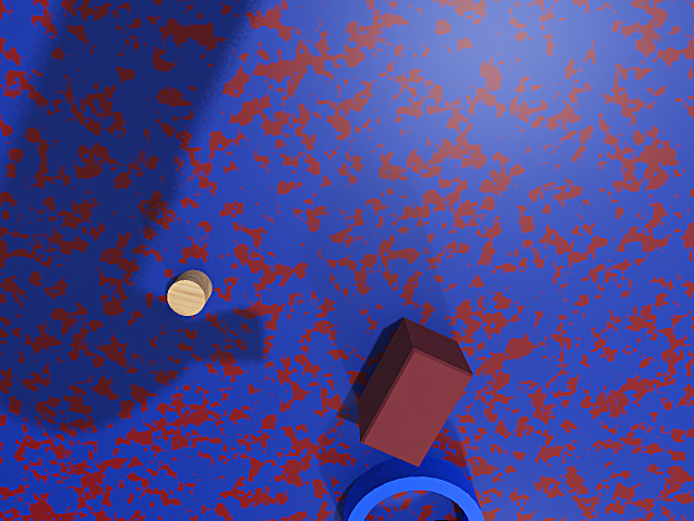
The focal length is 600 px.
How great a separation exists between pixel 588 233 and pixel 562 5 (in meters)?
0.135

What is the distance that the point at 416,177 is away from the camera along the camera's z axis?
36.3cm

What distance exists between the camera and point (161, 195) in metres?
0.363

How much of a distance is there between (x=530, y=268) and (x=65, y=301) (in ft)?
0.965

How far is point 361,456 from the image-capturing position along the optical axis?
1.362 feet

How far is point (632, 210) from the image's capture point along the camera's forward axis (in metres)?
0.371

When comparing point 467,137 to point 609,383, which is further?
point 609,383

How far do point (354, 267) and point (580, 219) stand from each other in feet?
0.470

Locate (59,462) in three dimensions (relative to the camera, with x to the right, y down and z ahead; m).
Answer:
(-0.197, 0.138, 0.412)

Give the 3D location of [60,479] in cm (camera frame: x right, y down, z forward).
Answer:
(-19.8, 15.1, 41.5)

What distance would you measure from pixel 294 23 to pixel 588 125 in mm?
181

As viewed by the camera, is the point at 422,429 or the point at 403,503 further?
the point at 403,503

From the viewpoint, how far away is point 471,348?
0.395m

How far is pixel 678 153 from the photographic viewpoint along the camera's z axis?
362 millimetres

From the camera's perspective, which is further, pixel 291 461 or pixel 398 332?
pixel 291 461

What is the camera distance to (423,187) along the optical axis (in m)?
0.365

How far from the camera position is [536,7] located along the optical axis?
1.111ft
